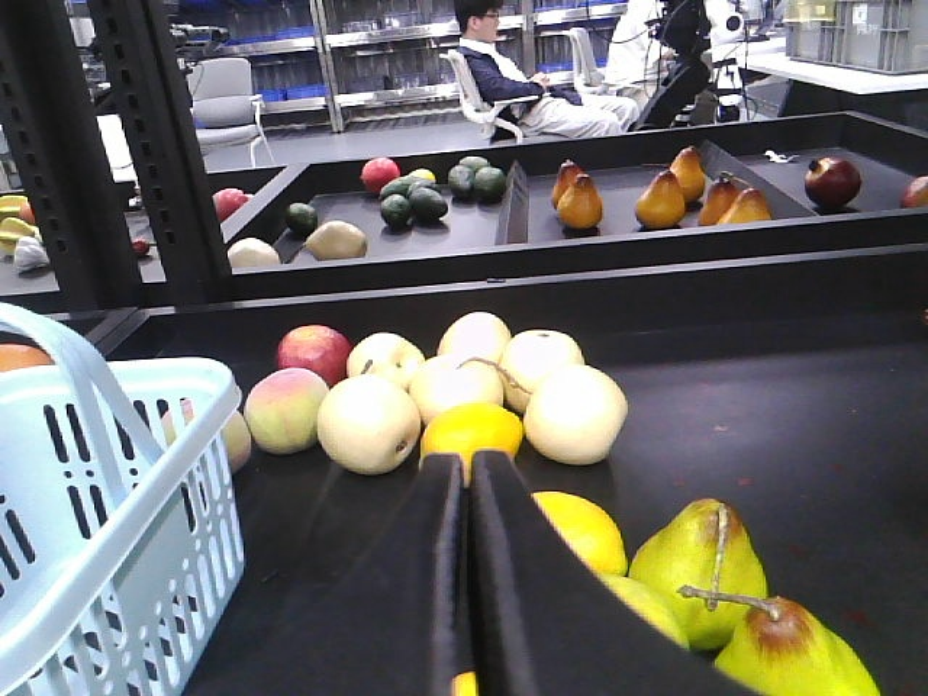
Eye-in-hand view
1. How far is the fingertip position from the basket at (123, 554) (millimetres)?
268
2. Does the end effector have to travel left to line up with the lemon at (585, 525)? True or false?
False
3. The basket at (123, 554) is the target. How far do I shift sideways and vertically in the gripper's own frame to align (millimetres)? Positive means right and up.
-151, -143
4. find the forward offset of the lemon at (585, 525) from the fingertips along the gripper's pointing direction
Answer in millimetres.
263
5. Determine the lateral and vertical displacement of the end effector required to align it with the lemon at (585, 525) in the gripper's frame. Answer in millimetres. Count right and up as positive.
78, -200
